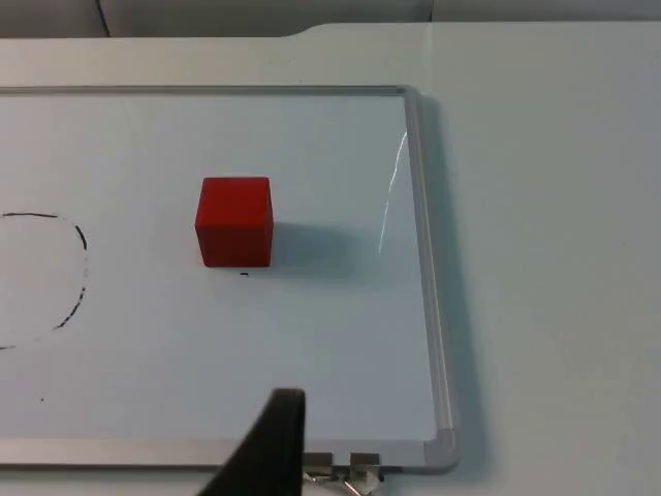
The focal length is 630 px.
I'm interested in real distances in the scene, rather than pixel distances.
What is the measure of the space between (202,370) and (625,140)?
42.2cm

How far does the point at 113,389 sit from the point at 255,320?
10.4 cm

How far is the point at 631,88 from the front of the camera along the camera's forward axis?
62.0 cm

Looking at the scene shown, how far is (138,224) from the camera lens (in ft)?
1.671

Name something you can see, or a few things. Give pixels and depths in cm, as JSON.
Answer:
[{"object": "red wooden cube", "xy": [234, 222], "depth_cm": 43.9}, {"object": "hand-drawn black circle", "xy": [72, 269], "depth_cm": 48.0}]

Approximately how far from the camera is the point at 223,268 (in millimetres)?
478

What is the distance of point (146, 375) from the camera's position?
0.422m

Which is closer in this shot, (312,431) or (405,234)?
(312,431)

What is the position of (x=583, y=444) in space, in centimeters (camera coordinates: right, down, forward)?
(15.5, 10.9, 38.8)

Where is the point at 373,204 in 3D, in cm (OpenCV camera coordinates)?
(3.7, -5.1, 52.1)

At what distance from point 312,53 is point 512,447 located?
0.469 metres

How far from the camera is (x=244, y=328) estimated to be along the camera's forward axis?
0.444 m

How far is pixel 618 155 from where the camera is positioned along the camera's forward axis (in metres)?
0.557

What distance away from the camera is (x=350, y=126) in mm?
589

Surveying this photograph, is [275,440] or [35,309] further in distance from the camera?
[35,309]

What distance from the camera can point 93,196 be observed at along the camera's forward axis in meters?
0.531

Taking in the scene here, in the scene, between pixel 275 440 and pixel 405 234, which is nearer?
pixel 275 440

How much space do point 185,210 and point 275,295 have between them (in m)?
0.118
